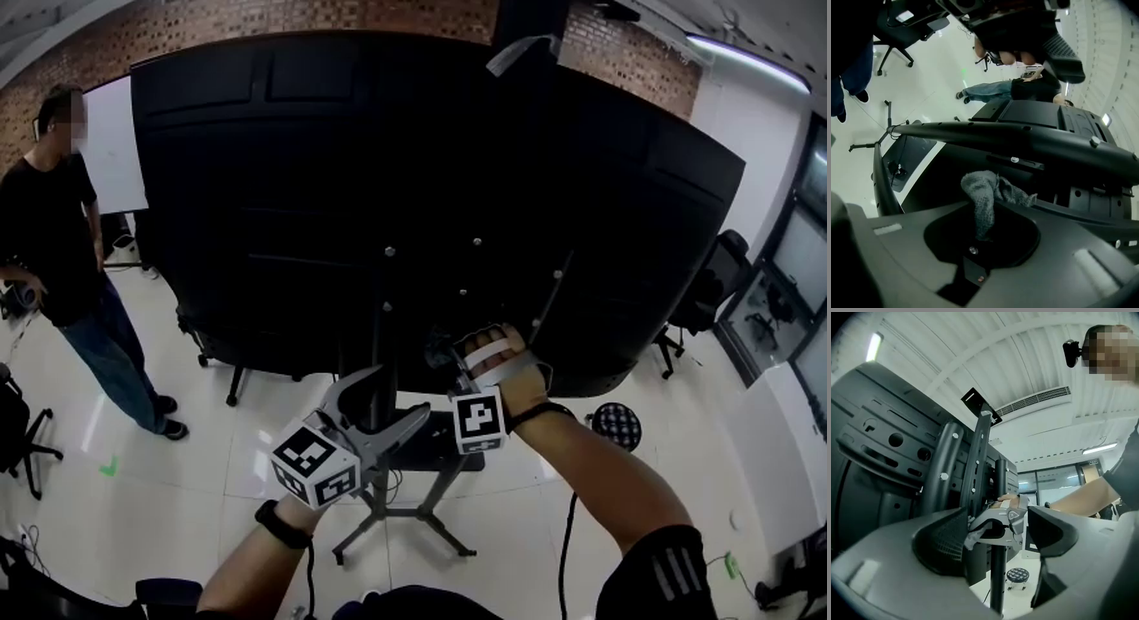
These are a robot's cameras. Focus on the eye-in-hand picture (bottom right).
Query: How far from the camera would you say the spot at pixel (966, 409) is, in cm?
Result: 159.5 cm
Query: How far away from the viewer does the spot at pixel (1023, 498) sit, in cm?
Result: 19.8 cm
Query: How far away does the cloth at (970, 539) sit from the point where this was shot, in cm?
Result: 16.9 cm
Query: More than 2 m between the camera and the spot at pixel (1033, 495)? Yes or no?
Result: Yes
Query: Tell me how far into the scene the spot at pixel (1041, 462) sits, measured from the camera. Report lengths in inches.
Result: 119.8 in
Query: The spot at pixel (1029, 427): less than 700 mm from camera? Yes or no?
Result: No
